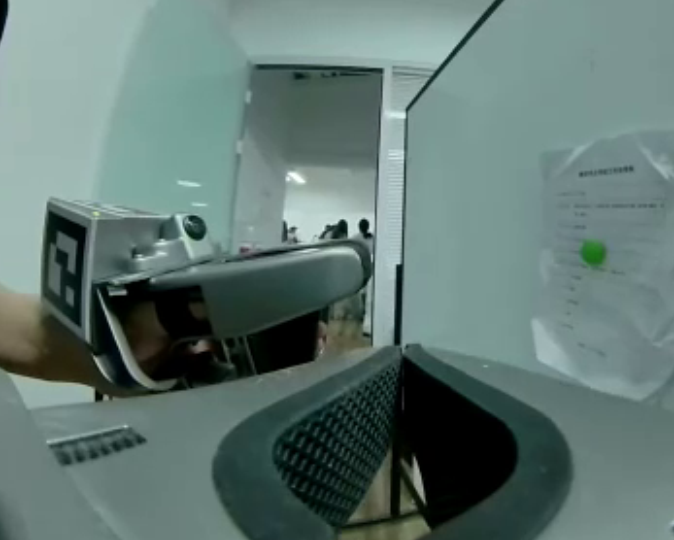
Which is closest to the camera between the paper at [618, 257] and the spot at [150, 191]? Pretty sure it's the paper at [618, 257].
Estimate the camera's range to the spot at [583, 375]. Maybe 27.3cm.
Please compare the spot at [492, 191] and the spot at [630, 385] and say which is nearer to the camera. The spot at [630, 385] is closer.
How far off is the spot at [412, 269] from whoever took this picture? Roughly 87.2cm.
Is the distance from the camera to the spot at [517, 337] greater than the distance to the spot at [661, 241]? Reply YES or NO. YES.
need distance the paper at [618, 257] to the spot at [517, 337] About 21.2cm, straight-line.
